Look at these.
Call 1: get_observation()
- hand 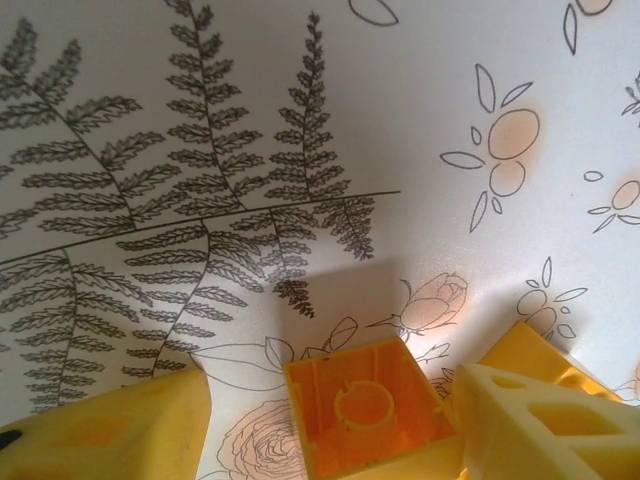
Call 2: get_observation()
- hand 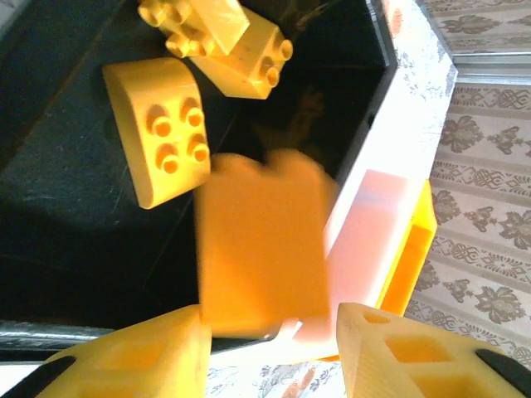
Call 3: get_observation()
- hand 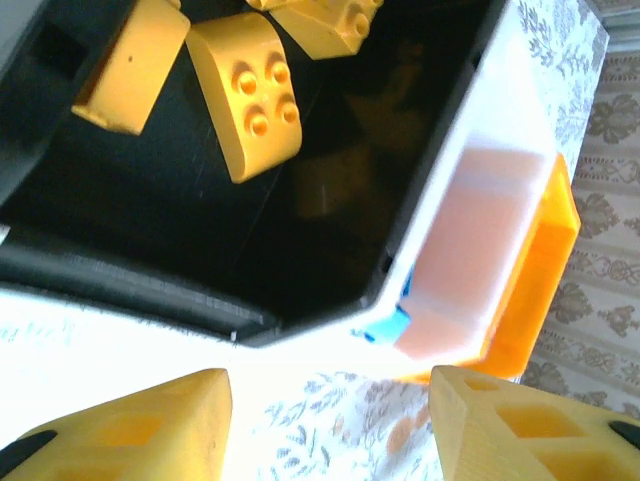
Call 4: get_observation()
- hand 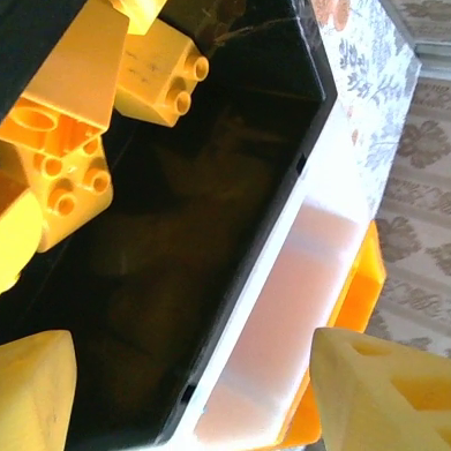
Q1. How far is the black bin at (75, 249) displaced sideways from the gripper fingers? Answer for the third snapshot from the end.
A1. My estimate is 8.5 cm left.

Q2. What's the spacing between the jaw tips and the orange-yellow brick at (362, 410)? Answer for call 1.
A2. 1.2 cm away.

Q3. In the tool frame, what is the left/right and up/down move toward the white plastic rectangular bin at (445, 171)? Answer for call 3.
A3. It needs 4.7 cm right and 2.9 cm up.

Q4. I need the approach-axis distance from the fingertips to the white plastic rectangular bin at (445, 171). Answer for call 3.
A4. Around 8.4 cm forward.

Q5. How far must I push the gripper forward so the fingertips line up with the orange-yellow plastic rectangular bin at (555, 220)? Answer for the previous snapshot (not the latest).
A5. About 22.8 cm.

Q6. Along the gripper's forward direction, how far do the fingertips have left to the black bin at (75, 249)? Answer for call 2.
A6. Around 4.5 cm to go.

